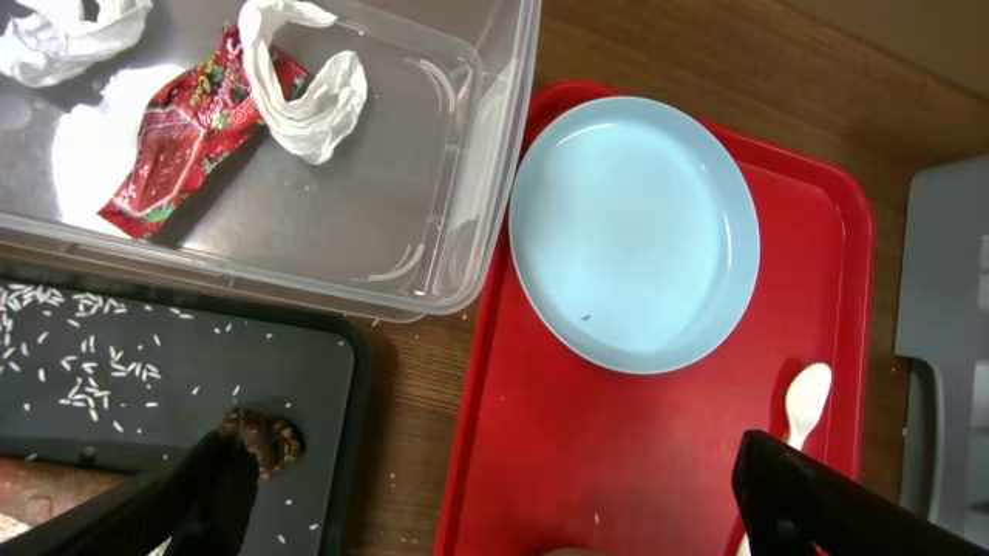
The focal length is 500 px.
### what in-plane offset gets the end effector aligned with the red wrapper in the wrist cam view
Report lengths in centimeters. No need to be exact.
16 cm to the left; 3 cm up

### How far forward of the tool tip is the red wrapper, along the tool axis (centimeters)? No need to be exact.
~21 cm

### Tool tip moves 20 cm along its heading. Still short of the round light blue plate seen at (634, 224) afterwards? (yes/no)
yes

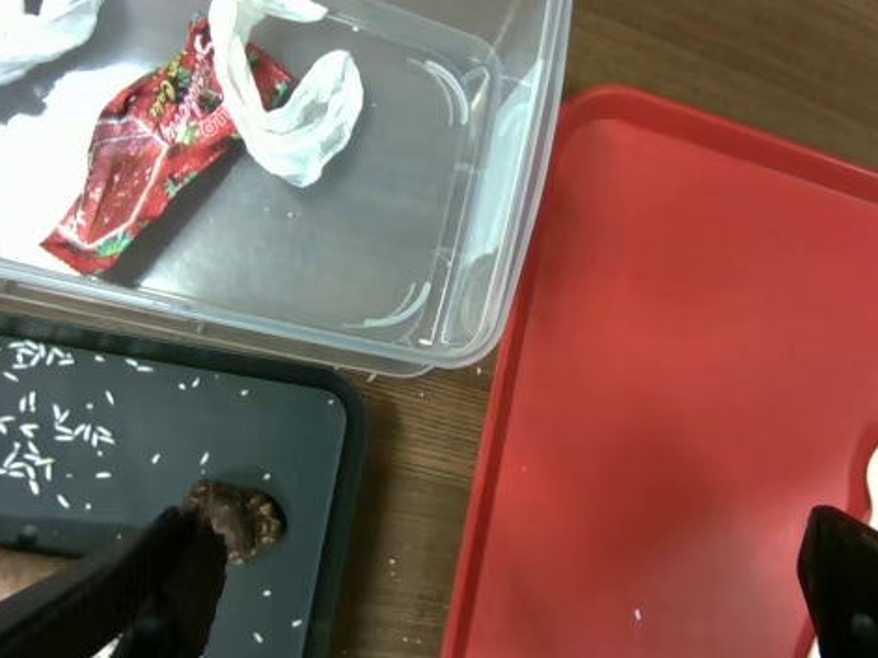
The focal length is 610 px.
### what in-plane offset gets the end effector aligned with the red wrapper in the wrist cam view
Report lengths in centimeters. No need to be exact.
16 cm to the left; 3 cm up

### How far forward of the tool tip is the white tissue seen at (293, 135), along the tool axis (centimeters)? No need to be exact.
~22 cm

### Tool tip moves 30 cm along its heading. Still short of the red wrapper afterwards? (yes/no)
no

